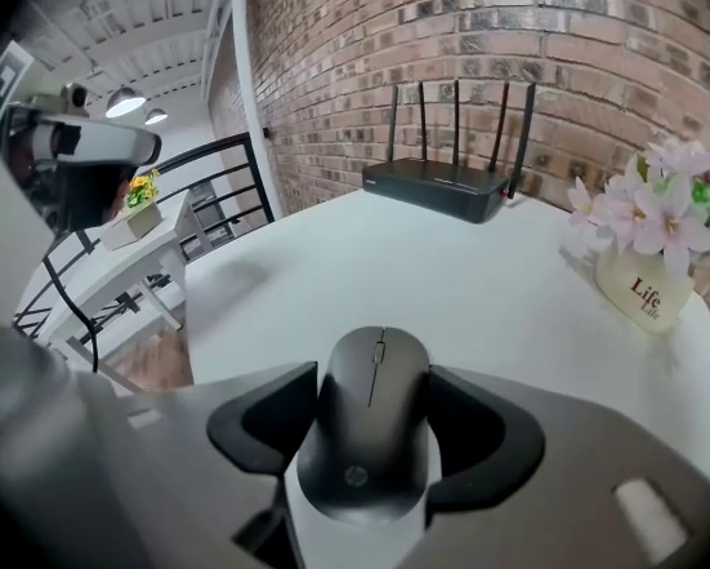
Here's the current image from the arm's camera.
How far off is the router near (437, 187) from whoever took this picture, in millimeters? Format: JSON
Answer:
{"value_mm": 251}
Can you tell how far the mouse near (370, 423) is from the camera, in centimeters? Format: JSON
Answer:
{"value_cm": 9.6}
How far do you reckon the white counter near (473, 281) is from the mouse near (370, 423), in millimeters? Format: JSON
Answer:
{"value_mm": 151}
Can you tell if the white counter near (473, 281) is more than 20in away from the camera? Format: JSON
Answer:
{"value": false}
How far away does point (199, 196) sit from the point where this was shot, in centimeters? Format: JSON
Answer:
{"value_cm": 121.4}
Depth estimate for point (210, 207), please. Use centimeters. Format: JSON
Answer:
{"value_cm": 129.4}
